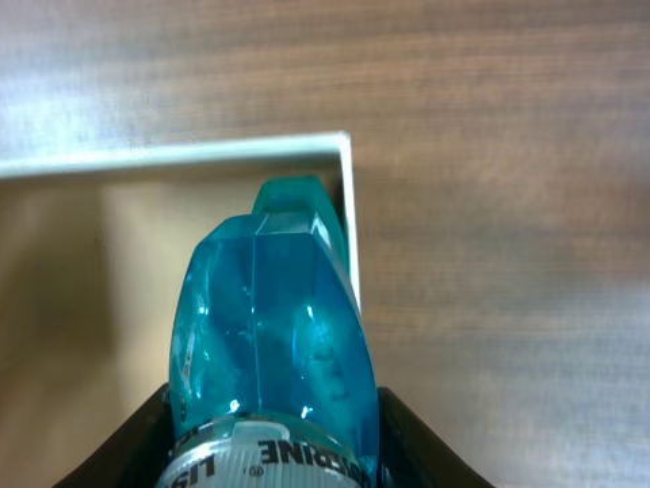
Q: How much distance lies between pixel (141, 326) and pixel (88, 346), point to point?
A) 2.3 cm
B) 3.6 cm
A: B) 3.6 cm
Q: What depth does the camera see pixel (141, 27) at?
A) 22.8 cm
B) 34.9 cm
A: A) 22.8 cm
Q: What is the depth value of pixel (605, 300)?
A) 13.1 cm
B) 23.3 cm
A: B) 23.3 cm
Q: How far away from the viewer does pixel (141, 326) sit?
A) 24.3 cm
B) 12.0 cm
A: A) 24.3 cm
Q: Is pixel (42, 63) out past 49 cm from the camera?
A) Yes
B) No
A: B) No
Q: What is the distance between the camera and pixel (88, 346)?
A) 15.3 cm
B) 24.5 cm
A: B) 24.5 cm
